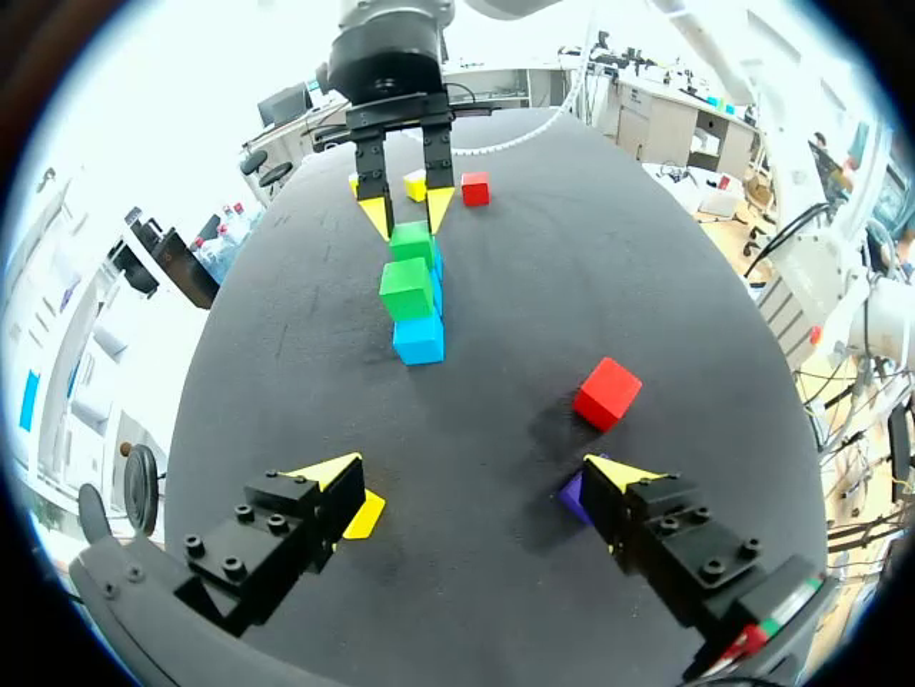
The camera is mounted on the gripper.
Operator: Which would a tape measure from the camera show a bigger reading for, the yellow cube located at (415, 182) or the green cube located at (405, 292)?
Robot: the yellow cube
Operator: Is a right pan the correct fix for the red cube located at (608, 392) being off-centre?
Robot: yes
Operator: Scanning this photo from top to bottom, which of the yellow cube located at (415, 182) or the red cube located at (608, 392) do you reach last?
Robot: the red cube
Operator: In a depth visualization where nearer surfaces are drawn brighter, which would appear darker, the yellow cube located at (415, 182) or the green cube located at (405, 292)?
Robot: the yellow cube
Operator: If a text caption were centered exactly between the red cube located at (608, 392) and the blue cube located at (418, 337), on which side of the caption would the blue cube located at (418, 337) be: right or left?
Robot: left
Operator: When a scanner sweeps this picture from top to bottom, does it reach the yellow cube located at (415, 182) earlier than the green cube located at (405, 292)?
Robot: yes
